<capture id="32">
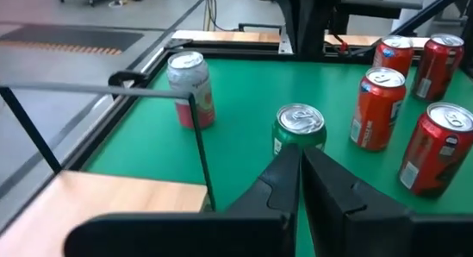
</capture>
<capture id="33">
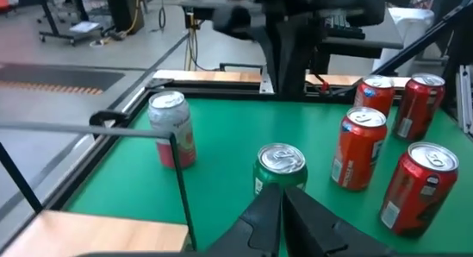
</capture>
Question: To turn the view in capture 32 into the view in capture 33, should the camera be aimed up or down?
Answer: Up

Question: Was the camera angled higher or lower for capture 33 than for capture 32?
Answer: Higher

